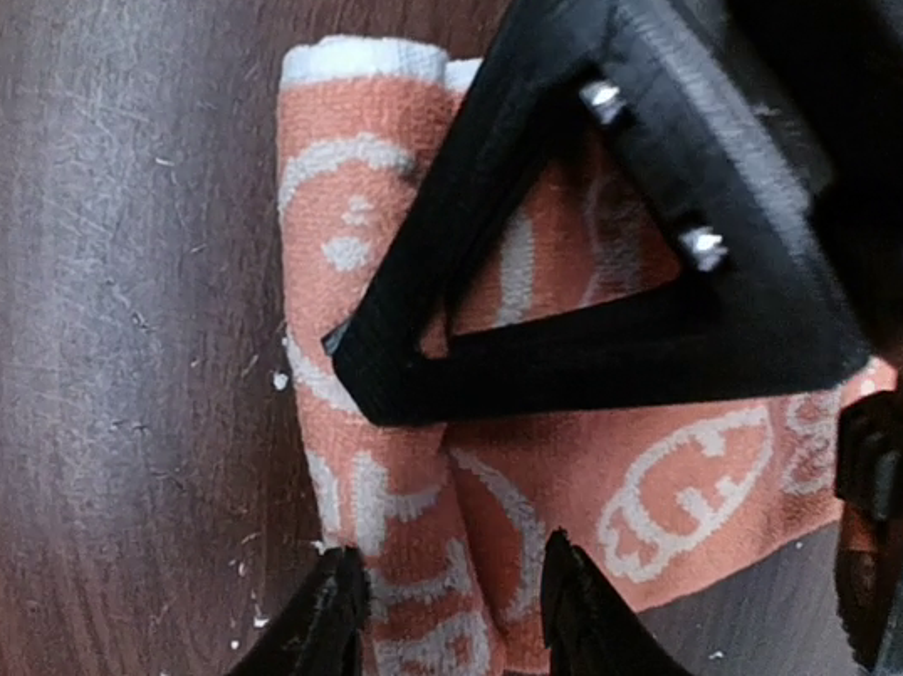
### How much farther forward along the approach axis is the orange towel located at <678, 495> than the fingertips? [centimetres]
Something like 2.7 cm.

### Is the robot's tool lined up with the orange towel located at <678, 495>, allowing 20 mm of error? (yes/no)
No

